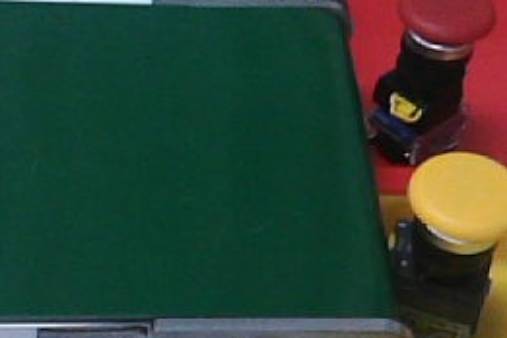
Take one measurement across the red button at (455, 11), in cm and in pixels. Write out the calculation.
True size ≈ 3.7 cm
Opposite edges: (399, 11), (494, 11)
Apparent size = 494 - 399 = 95 px
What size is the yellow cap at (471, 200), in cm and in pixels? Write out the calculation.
True size ≈ 3.6 cm
Opposite edges: (426, 161), (506, 231)
Apparent size = √((506 - 426)² + (231 - 161)²) = 106 px
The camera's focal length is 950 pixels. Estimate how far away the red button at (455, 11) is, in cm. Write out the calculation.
Distance from the camera = focal length · true size / apparent size = 950 · 3.7 / 95 = 37.0 cm
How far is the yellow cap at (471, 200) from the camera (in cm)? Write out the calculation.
Distance from the camera = focal length · true size / apparent size = 950 · 3.6 / 106 = 32.3 cm
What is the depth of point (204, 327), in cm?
28.3
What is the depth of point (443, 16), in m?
0.368
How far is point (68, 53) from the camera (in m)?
0.355
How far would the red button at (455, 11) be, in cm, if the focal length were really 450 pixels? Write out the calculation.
Distance from the camera = focal length · true size / apparent size = 450 · 3.7 / 95 = 17.5 cm
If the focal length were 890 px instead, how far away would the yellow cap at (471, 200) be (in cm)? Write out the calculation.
Distance from the camera = focal length · true size / apparent size = 890 · 3.6 / 106 = 30.2 cm
